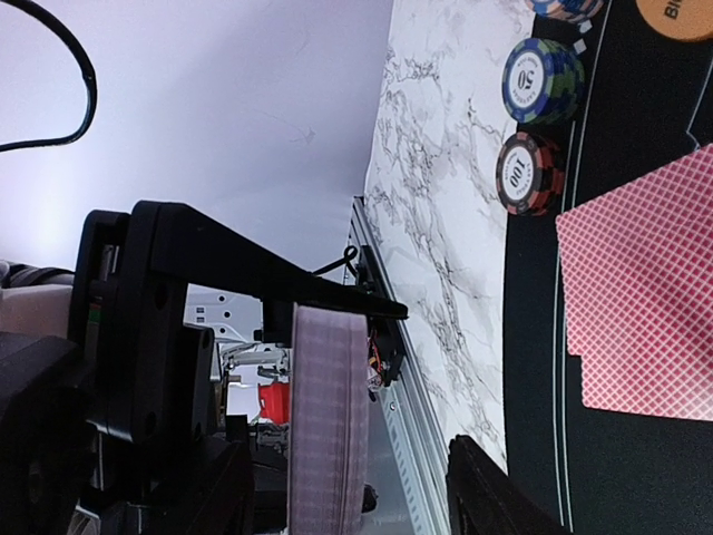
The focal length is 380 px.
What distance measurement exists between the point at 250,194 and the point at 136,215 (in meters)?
0.533

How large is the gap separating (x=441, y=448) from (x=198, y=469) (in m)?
0.221

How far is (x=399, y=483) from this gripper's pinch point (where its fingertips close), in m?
0.340

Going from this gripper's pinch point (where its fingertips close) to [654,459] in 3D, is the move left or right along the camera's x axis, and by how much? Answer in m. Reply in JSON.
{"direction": "right", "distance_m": 0.107}

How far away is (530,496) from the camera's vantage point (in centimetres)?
15.9

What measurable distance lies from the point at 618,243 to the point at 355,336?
0.374ft

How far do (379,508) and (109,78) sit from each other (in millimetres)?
718

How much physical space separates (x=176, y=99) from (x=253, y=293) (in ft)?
1.659

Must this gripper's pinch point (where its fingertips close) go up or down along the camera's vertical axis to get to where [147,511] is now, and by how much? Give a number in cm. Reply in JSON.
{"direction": "down", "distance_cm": 2.1}

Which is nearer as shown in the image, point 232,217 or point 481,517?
point 481,517

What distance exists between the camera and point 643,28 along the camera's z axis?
93mm

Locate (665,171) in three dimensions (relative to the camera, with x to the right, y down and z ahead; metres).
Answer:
(0.108, -0.032, 0.096)

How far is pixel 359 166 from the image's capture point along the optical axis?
0.598 meters

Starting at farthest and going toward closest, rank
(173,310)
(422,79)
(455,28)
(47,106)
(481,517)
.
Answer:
(47,106) → (422,79) → (455,28) → (173,310) → (481,517)

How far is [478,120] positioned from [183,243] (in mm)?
207

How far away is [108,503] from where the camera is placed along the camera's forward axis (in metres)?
0.089

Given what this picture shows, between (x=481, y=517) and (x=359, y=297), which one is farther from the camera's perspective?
(x=359, y=297)

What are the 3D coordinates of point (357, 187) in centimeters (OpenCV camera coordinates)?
(1.6, -12.6, 62.5)

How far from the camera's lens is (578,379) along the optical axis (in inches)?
5.50

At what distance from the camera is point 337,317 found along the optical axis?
7.5cm

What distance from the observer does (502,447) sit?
19.6 centimetres

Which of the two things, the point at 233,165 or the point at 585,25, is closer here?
the point at 585,25

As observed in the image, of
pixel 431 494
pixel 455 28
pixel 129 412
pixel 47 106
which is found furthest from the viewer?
pixel 47 106

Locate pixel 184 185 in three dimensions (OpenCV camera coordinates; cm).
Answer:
(-26.7, -12.9, 58.1)

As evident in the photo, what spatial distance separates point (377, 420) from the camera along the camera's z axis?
0.470 m

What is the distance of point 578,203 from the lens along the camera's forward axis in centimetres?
14.3

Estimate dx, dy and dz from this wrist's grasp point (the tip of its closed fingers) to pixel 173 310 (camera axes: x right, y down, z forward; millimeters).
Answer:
(-57, -37, 21)
